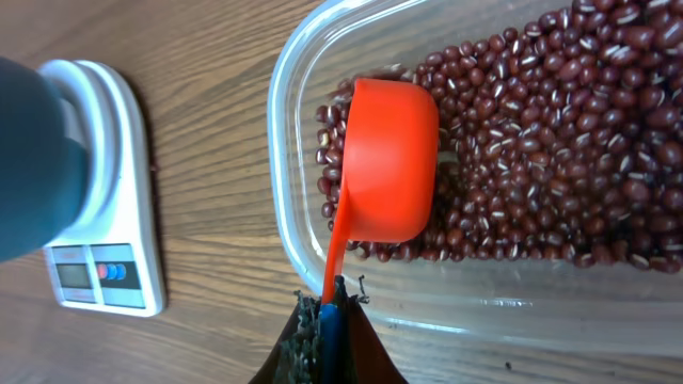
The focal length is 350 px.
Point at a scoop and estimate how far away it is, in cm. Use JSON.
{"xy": [392, 127], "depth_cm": 11.7}
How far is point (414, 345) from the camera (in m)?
0.186
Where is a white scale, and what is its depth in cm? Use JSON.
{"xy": [102, 254], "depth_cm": 29.2}
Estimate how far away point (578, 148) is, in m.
0.124
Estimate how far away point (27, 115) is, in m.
0.222
